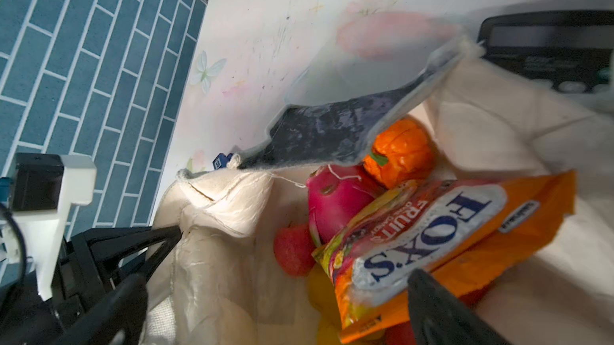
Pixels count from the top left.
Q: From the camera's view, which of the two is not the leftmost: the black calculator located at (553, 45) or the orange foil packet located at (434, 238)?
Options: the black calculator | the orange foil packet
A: the black calculator
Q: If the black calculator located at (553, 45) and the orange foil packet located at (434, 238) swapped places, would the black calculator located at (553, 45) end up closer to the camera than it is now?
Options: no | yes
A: yes
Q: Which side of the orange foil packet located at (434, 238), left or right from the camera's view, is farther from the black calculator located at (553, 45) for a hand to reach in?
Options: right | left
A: left
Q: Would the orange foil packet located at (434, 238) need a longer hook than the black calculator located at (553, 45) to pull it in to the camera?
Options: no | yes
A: no
